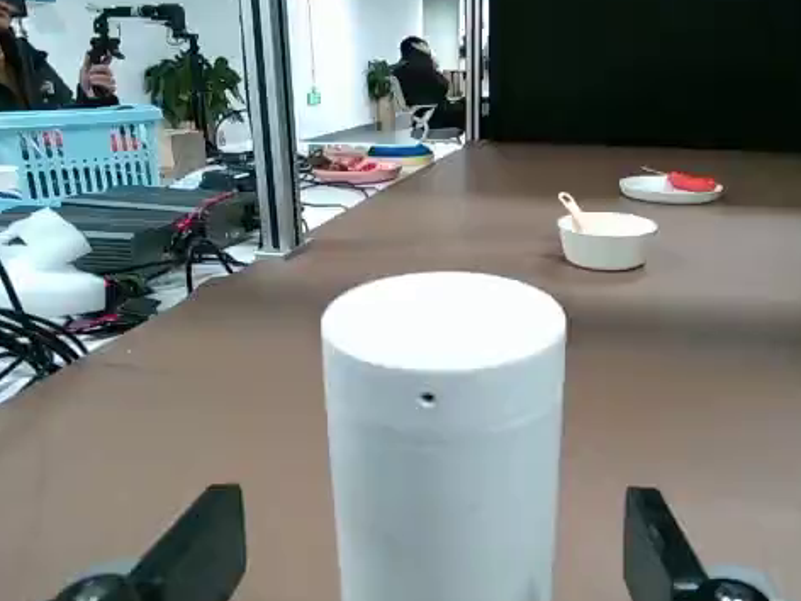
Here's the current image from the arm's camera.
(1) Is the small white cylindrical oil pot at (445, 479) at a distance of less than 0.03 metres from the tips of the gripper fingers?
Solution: yes
